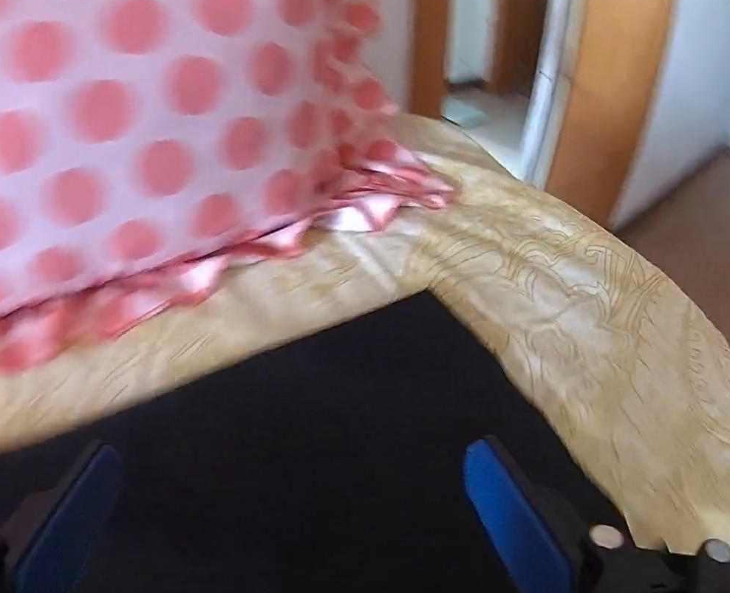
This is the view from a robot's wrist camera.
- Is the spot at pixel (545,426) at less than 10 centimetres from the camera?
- No.
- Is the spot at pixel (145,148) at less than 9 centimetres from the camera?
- No.
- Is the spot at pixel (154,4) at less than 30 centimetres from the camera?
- Yes.
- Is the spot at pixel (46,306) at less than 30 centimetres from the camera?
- Yes.
